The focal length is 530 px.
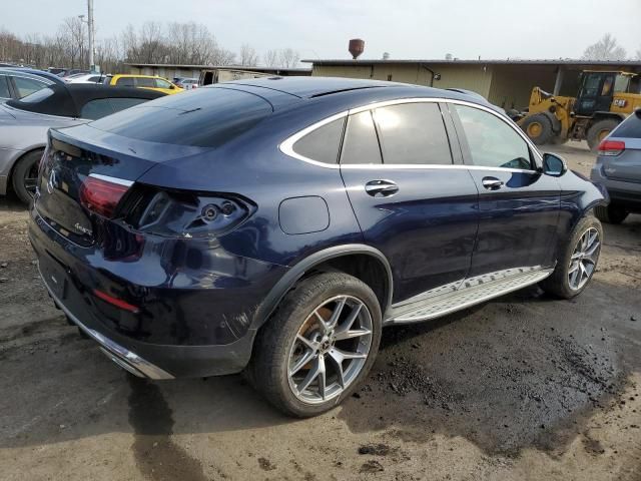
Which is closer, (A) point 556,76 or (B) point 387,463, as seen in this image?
(B) point 387,463

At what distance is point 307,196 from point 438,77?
3569cm

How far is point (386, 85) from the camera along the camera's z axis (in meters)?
3.24

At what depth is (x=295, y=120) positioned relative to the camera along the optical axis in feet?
8.79

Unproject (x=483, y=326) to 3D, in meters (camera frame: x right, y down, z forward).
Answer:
(1.25, 0.66, 4.07)

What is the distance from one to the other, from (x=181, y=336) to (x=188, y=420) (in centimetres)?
68

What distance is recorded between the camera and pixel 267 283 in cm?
238

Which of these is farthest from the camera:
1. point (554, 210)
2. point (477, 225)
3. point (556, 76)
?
point (556, 76)

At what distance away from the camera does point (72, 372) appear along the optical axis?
304 cm

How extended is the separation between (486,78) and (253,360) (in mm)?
34874

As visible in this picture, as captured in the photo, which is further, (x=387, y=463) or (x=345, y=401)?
(x=345, y=401)

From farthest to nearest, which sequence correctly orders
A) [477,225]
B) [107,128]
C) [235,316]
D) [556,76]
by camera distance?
[556,76] > [477,225] > [107,128] > [235,316]

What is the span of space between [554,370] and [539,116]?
60.3ft

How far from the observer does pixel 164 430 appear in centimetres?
264

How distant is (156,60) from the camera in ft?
260

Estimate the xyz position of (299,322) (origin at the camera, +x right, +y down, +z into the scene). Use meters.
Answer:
(-0.10, 0.39, 2.54)

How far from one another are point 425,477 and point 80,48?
74.6 metres

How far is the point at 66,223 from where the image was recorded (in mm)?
2596

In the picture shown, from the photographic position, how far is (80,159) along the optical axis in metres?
2.60

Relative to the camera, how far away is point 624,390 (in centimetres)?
330

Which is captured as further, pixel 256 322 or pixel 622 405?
pixel 622 405

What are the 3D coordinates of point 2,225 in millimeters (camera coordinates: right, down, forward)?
(-3347, -153, 5602)

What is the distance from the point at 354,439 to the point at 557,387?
4.68 ft
